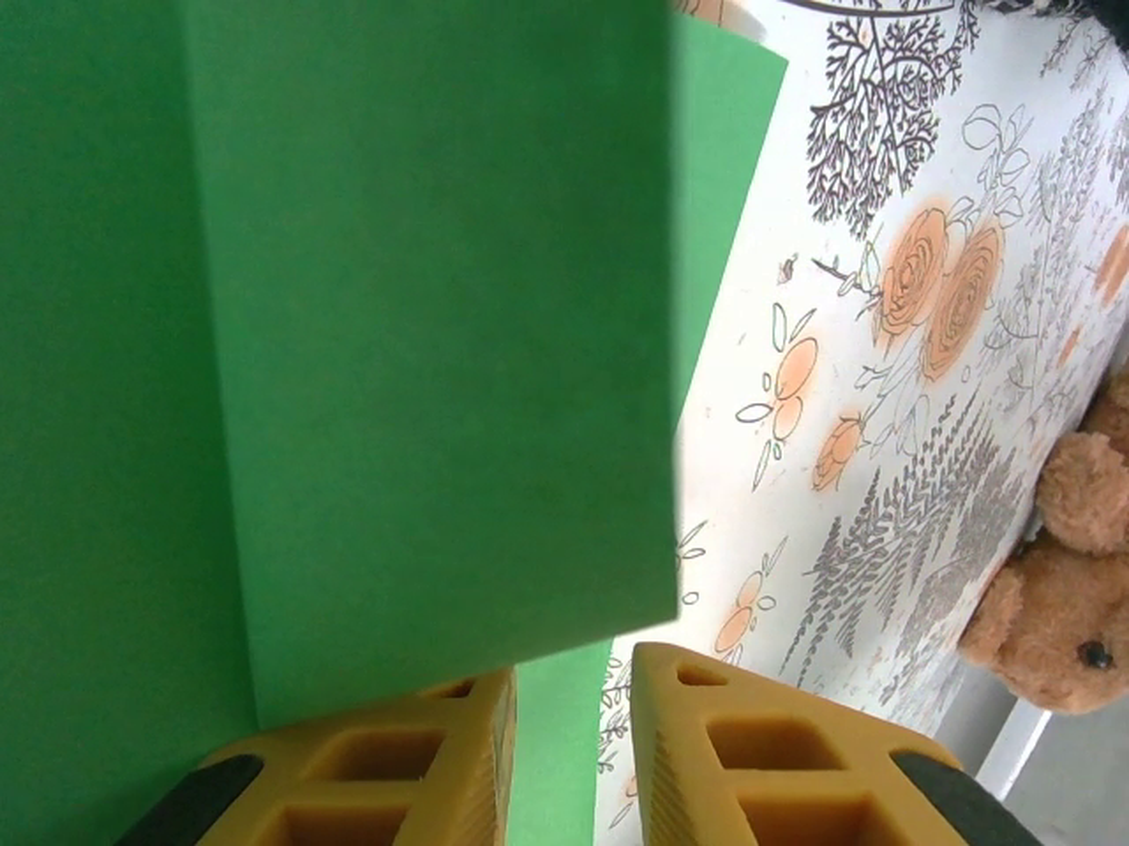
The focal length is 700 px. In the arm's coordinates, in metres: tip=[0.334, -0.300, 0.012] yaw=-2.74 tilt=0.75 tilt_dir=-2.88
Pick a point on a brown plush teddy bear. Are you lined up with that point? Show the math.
Brown plush teddy bear: at (1048, 630)
Going straight down, the gripper lands at: (541, 655)
Offset right in the picture ≈ 0.370 m
Offset up in the picture ≈ -0.254 m, ignoring height (the point only appears above the landing spot because of the viewpoint)
Picture right, in the arm's axes = (cos(yaw), sin(yaw)) = (cos(-2.74), sin(-2.74)) = (-0.920, -0.391)
Picture up, in the arm's axes = (-sin(yaw), cos(yaw)) = (0.391, -0.920)
Move = offset right × picture right + offset up × picture up = 0.370 × (-0.920, -0.391) + (-0.254) × (0.391, -0.920) = (-0.440, 0.089) m
Goal = tip + move = (0.334, -0.300) + (-0.440, 0.089) = (-0.106, -0.211) m
Length of the move = √((-0.440)² + 0.089²) = 0.449 m
Lined up (within 0.02 m)? 0.449 ≥ 0.02, so no
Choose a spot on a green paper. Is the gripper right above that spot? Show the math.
Green paper: at (727, 78)
Going straight down, the gripper lands at: (541, 655)
Offset right in the picture ≈ 0.030 m
Offset up in the picture ≈ 0.071 m
Picture right, in the arm's axes = (cos(yaw), sin(yaw)) = (cos(-2.74), sin(-2.74)) = (-0.920, -0.391)
Picture up, in the arm's axes = (-sin(yaw), cos(yaw)) = (0.391, -0.920)
Move = offset right × picture right + offset up × picture up = 0.030 × (-0.920, -0.391) + 0.071 × (0.391, -0.920) = (0.000, -0.077) m
Goal = tip + move = (0.334, -0.300) + (0.000, -0.077) = (0.334, -0.377) m
Length of the move = √(0.000² + (-0.077)²) = 0.077 m
Lined up (within 0.02 m)? 0.077 ≥ 0.02, so no
